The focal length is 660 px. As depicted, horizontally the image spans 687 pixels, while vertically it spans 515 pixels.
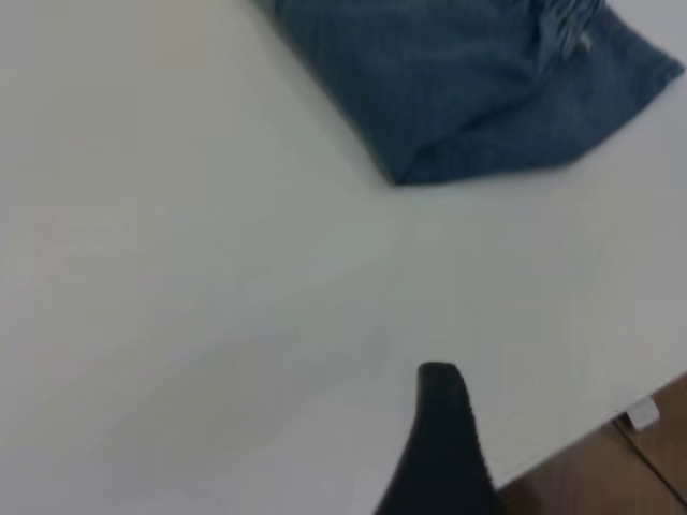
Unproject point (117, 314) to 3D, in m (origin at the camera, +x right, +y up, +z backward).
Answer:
(-0.157, -0.033, -0.446)

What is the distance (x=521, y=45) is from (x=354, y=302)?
0.883 feet

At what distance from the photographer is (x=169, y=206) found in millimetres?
490

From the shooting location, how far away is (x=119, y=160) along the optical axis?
1.674ft

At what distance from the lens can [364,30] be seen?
0.565 metres

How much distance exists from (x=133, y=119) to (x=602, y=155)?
381 mm

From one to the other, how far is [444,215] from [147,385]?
0.806ft

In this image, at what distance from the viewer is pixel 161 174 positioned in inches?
19.88

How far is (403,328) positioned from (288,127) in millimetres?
197

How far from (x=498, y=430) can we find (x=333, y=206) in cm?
19.9

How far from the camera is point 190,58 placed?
1.867 feet

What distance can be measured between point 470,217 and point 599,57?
0.661 ft

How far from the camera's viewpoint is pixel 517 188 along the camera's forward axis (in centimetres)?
52.2

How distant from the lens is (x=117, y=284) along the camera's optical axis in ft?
1.499

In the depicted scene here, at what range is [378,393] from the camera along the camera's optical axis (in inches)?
16.83

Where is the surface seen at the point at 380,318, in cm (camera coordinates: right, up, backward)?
(2.1, -3.6, -45.3)

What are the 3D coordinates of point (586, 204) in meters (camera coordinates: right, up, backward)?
(0.185, 0.048, -0.519)

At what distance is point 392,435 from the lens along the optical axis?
0.417 meters
